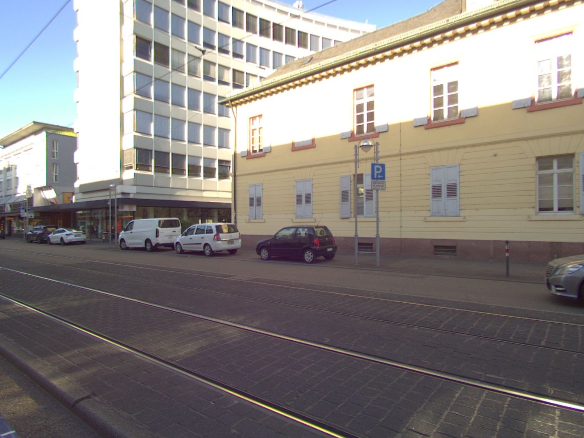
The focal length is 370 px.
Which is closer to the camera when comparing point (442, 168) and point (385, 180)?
point (385, 180)

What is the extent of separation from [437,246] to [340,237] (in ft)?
14.8

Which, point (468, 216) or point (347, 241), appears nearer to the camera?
point (468, 216)

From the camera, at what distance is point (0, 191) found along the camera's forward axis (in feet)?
185

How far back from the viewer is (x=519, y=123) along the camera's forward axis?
45.1 ft

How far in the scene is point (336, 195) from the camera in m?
18.4

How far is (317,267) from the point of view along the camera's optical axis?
13.8 meters

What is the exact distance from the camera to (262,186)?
69.9 ft

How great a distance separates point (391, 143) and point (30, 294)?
1437 centimetres

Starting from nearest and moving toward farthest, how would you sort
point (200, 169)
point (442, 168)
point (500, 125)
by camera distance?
point (500, 125), point (442, 168), point (200, 169)

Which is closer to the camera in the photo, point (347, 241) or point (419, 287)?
point (419, 287)

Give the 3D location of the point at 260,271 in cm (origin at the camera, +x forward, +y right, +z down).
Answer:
(1265, -109, 176)

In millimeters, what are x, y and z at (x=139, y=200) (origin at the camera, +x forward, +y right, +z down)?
(31380, -13309, -1586)

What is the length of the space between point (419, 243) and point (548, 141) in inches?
223

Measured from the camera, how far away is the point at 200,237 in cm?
1822

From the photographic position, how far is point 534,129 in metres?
13.5

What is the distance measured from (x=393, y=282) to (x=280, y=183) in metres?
11.6

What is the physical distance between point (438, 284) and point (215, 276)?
596 centimetres

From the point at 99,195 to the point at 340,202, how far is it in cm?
2678

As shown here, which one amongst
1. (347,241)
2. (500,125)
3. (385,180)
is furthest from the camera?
(347,241)

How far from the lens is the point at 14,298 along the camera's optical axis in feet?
23.5

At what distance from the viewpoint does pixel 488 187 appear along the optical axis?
47.1ft

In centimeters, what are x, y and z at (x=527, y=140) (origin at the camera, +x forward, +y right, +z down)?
(1364, 834, -272)
